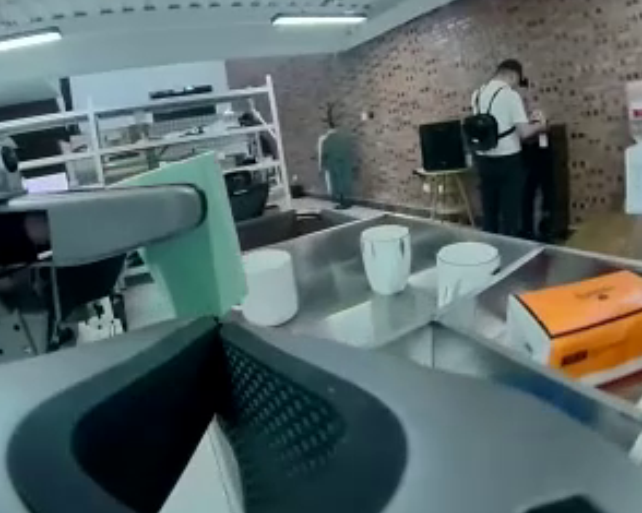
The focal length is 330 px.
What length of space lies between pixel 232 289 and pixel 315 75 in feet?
19.418

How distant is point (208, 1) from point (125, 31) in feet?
3.169

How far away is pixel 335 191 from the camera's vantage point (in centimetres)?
536.6

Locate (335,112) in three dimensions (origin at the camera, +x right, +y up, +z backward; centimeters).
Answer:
(31.9, 233.1, -518.6)

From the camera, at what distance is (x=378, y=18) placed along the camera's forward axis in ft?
12.157

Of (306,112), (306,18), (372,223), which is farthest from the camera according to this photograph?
(306,112)

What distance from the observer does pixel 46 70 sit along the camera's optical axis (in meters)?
2.348

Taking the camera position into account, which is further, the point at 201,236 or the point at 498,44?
the point at 498,44

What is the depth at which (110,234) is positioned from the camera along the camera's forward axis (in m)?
0.130

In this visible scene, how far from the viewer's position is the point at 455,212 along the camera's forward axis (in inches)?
150.15

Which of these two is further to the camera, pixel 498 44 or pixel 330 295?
pixel 498 44

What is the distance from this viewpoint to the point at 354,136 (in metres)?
4.997

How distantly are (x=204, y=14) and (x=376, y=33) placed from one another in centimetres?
235.2

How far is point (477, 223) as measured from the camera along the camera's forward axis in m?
3.680

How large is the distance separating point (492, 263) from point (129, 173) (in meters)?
3.161

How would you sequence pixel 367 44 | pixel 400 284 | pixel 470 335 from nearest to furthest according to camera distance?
pixel 470 335 < pixel 400 284 < pixel 367 44

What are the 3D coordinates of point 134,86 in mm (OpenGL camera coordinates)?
(-2690, 2450, -3852)

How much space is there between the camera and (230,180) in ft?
7.242

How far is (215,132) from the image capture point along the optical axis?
10.140ft

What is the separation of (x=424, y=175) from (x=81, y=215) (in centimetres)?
417.2

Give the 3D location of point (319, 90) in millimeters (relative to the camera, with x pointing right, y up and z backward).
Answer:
(93, 2812, -5278)

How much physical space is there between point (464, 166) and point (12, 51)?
5092 millimetres

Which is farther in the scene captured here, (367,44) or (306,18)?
(367,44)
